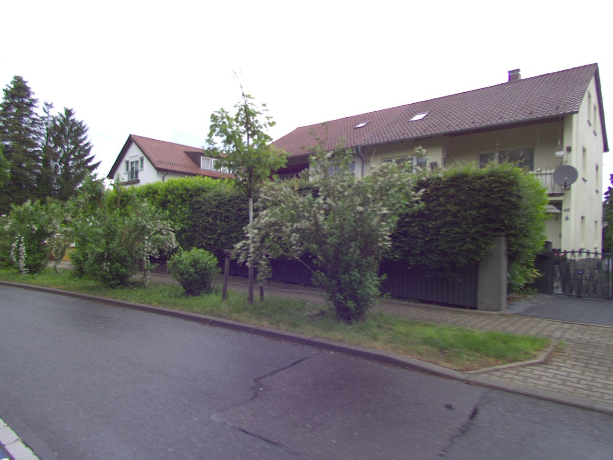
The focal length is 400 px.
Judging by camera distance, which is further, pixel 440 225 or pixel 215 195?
pixel 215 195

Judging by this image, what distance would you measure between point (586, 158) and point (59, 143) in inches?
1694

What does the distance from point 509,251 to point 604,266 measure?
4124 millimetres

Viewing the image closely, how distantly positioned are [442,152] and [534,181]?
11568 millimetres

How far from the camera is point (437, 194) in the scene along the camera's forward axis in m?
7.70

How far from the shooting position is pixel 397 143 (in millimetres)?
19504

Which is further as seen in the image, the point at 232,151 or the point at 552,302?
the point at 552,302

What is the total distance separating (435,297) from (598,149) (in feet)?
60.5

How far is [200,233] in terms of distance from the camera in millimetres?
12243

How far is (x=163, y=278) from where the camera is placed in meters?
13.0

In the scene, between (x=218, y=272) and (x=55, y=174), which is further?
(x=55, y=174)

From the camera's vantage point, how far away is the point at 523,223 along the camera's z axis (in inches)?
279

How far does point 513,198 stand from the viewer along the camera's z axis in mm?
7004

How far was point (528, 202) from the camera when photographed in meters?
6.99

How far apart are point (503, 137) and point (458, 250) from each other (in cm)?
1227

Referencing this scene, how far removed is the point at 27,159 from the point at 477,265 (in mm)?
44411

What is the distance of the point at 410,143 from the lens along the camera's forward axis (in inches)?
751

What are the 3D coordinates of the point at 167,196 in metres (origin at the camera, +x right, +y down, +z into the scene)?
(-4.86, -1.16, 13.64)

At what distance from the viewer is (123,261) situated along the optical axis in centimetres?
1027

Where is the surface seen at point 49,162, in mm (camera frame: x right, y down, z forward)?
(-25914, -6614, 38612)

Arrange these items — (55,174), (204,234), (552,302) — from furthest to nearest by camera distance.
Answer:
(55,174), (204,234), (552,302)

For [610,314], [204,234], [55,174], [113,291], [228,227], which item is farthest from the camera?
[55,174]

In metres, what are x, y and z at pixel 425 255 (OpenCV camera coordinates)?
(2.31, 0.47, 7.89)
